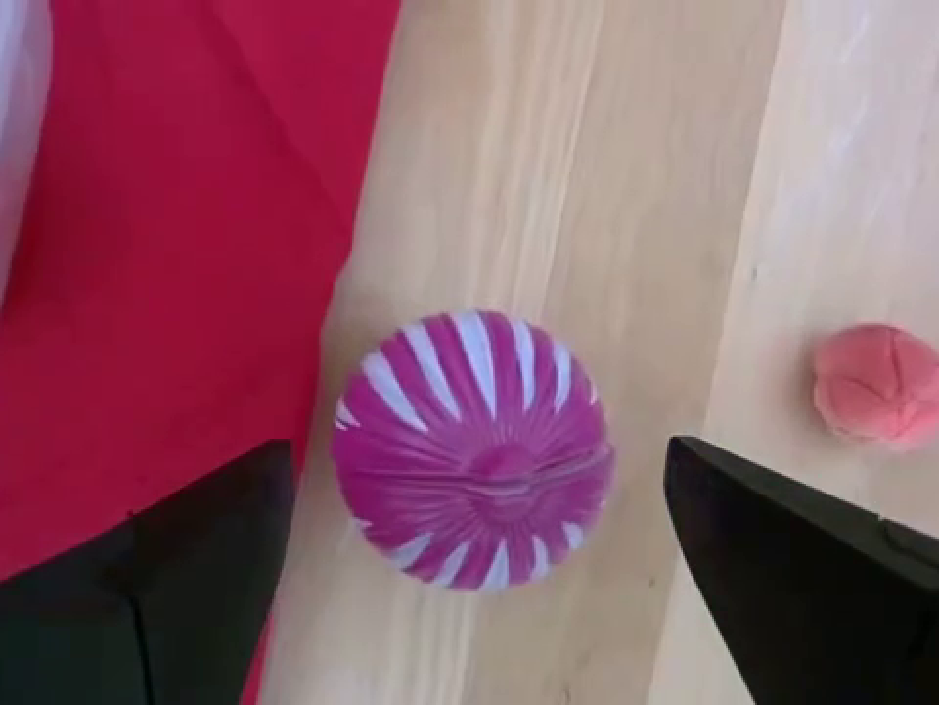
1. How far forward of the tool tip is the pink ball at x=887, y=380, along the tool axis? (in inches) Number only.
1.5
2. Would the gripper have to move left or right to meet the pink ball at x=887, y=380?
right
